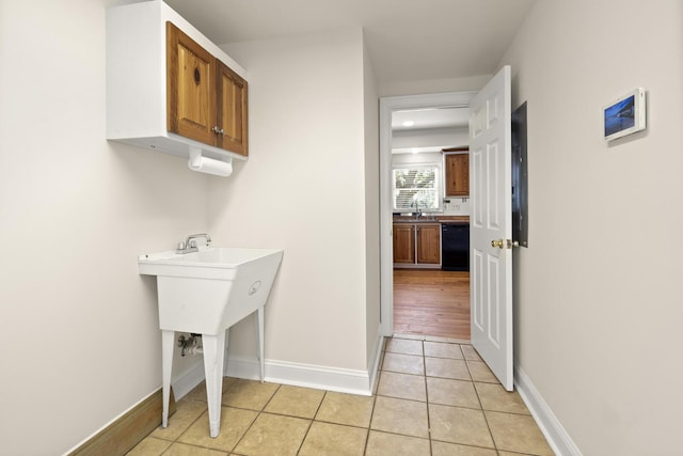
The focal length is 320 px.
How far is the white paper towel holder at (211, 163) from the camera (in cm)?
172.8
